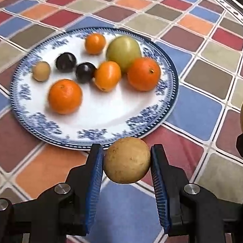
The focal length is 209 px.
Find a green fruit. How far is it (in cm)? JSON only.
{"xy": [124, 52], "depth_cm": 25.6}
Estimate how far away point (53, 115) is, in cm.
22.3
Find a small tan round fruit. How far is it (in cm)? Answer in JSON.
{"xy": [126, 160], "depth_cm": 10.8}
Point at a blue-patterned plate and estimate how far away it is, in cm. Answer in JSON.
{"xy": [48, 128], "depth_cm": 20.6}
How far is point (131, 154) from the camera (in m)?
0.110
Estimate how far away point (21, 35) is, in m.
0.339
